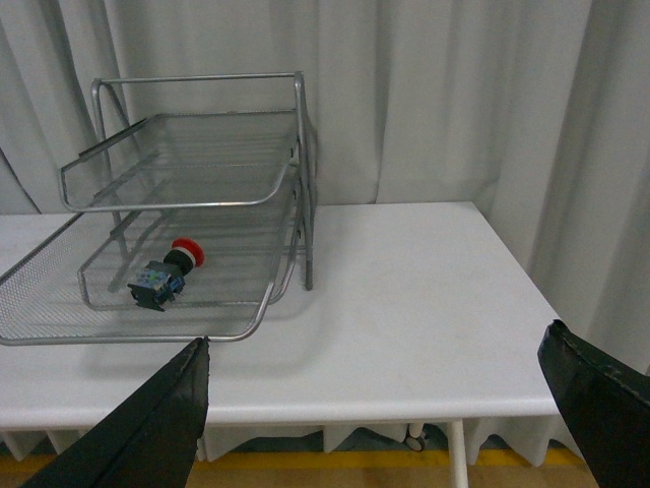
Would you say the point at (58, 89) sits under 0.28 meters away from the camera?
Nope.
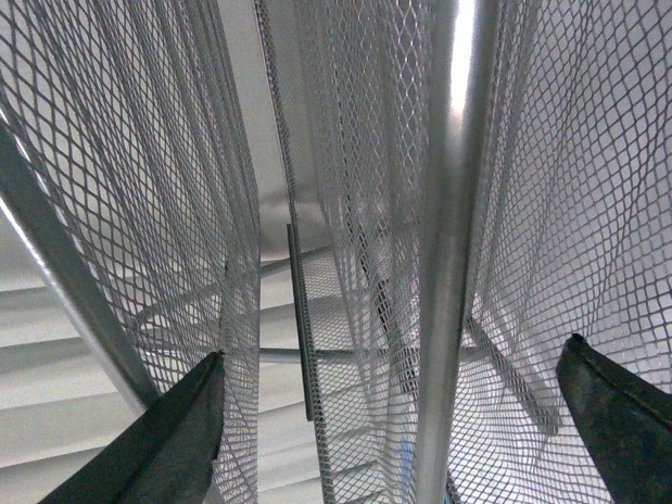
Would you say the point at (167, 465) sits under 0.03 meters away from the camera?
Nope.
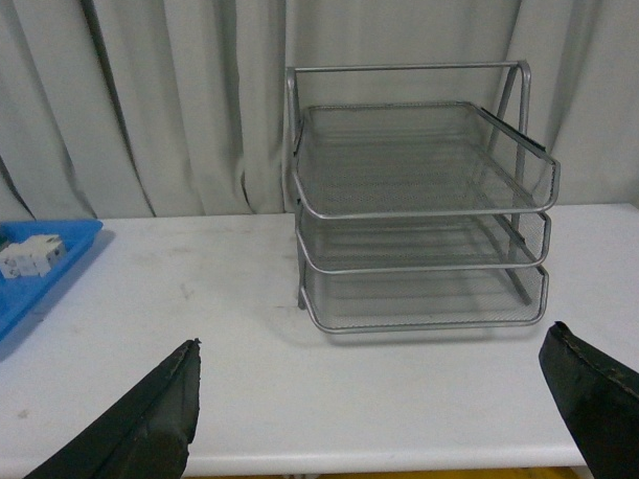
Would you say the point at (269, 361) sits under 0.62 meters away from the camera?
Yep.
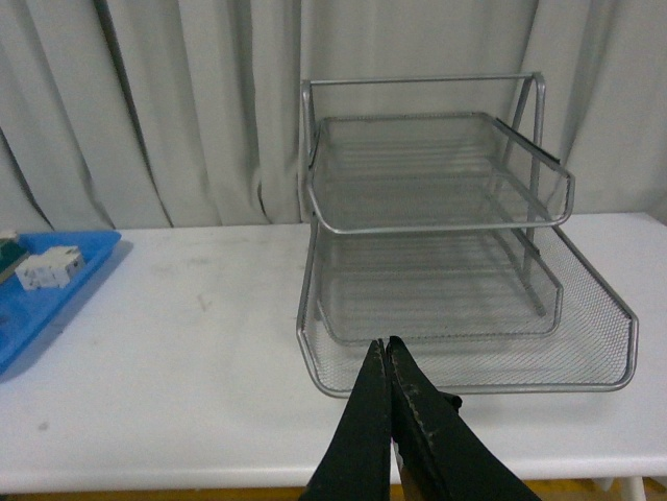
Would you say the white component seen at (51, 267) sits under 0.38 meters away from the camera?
Nope.
